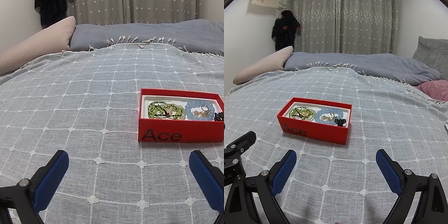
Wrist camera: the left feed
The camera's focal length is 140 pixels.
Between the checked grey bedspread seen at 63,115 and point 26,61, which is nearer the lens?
checked grey bedspread seen at 63,115
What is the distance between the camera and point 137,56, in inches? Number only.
24.2
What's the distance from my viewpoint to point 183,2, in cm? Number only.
154.8
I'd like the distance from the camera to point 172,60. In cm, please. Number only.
56.8
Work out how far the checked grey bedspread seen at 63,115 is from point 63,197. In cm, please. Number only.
20.2
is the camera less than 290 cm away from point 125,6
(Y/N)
Y.
